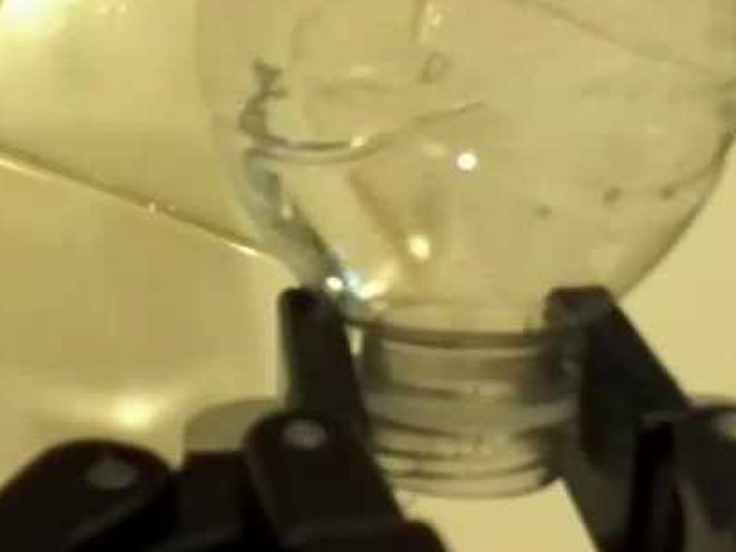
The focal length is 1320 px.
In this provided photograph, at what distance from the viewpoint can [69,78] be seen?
322 millimetres

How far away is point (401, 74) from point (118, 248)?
0.18 metres

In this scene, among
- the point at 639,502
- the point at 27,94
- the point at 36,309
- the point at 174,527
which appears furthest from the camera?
the point at 27,94

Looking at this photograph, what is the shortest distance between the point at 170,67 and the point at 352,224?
0.653 ft

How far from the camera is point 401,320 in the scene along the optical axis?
15.2 cm

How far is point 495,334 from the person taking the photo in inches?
5.98

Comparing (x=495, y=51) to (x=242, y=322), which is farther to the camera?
(x=242, y=322)

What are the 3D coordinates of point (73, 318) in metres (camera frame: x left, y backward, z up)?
(0.067, -0.295, -0.010)

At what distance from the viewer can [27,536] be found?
109 millimetres

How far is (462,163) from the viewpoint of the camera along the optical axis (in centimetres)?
14.4

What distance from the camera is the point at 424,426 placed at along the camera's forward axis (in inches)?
6.03

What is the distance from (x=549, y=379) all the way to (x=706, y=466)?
0.03 metres

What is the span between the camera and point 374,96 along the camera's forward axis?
142mm

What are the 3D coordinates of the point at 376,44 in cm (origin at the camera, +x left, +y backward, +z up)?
(-0.1, -14.0, 2.5)

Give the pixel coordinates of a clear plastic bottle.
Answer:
[484,80]

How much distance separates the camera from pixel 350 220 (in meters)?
0.15

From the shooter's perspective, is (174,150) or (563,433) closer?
(563,433)
